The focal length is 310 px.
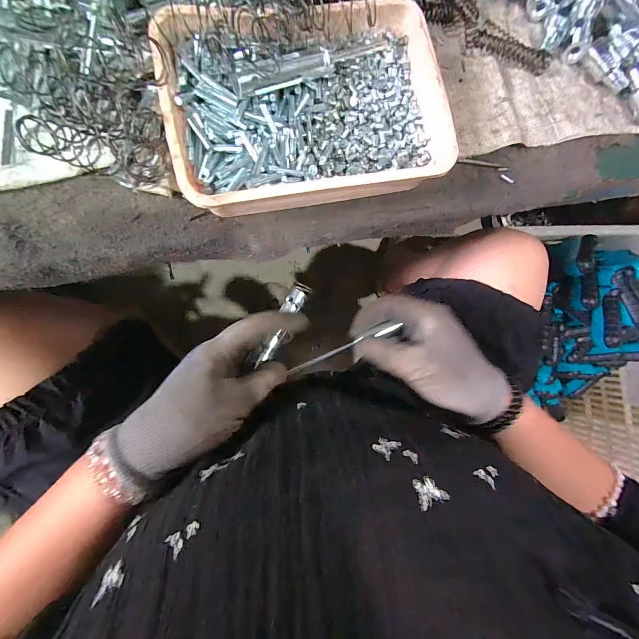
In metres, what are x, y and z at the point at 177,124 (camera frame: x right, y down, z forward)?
(-0.093, -0.128, 0.201)

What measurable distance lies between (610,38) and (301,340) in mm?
746

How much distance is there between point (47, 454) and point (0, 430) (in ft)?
0.150

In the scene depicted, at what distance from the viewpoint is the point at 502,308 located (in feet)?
1.187

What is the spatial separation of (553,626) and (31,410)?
1.297 ft

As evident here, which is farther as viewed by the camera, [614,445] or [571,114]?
[614,445]

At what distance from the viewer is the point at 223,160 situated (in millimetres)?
217

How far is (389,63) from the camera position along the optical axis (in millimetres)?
251

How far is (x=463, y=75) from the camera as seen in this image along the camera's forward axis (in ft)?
0.925

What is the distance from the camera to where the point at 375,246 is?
86.9 centimetres

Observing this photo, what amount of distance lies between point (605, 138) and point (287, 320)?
1.167 ft

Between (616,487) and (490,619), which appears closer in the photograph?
(490,619)

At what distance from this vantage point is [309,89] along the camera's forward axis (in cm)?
23.7

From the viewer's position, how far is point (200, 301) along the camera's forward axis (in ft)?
2.617

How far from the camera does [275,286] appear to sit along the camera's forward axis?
32.24 inches

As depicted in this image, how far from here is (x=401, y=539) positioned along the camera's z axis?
0.529 feet

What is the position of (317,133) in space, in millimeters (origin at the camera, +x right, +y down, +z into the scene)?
(-1, -147, 241)

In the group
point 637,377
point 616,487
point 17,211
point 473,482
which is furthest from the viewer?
point 637,377

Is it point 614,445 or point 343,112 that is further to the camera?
point 614,445

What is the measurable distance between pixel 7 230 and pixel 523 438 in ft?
1.404

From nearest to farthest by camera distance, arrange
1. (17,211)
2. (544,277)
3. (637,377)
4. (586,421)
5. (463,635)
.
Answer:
1. (463,635)
2. (17,211)
3. (544,277)
4. (637,377)
5. (586,421)

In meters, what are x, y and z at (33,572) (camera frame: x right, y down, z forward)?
(-0.183, 0.161, 0.204)

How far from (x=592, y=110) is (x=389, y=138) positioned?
0.230 meters
